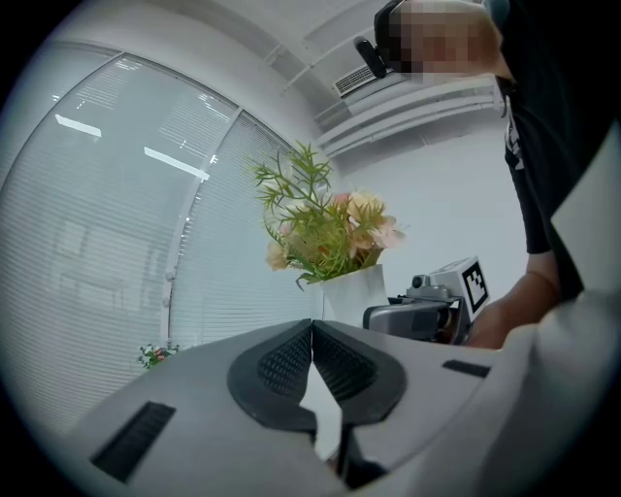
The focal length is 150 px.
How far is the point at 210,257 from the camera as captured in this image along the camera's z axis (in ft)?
2.091

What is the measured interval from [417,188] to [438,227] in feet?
1.446

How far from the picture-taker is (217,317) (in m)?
0.617

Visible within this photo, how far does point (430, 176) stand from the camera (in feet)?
3.710

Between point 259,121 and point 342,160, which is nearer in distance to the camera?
point 259,121

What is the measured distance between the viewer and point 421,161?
3.939ft

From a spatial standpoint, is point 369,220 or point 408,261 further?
point 408,261

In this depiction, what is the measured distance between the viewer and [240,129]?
80.7 cm

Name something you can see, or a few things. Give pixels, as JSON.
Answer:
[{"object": "vase", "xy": [354, 297]}]

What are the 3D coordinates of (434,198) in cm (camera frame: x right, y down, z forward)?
(114.1, -46.1, 108.8)

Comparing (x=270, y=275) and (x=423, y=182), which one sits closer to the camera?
(x=270, y=275)

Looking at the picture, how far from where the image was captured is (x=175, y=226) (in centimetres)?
51.0

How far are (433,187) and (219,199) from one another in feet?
5.706

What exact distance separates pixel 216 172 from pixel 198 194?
7.09 inches

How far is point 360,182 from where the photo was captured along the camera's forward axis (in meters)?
1.618

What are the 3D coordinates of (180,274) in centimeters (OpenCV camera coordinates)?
(-58.1, 11.7, 52.2)

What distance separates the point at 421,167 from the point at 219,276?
195.7 cm

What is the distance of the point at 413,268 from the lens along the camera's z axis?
3.599 ft
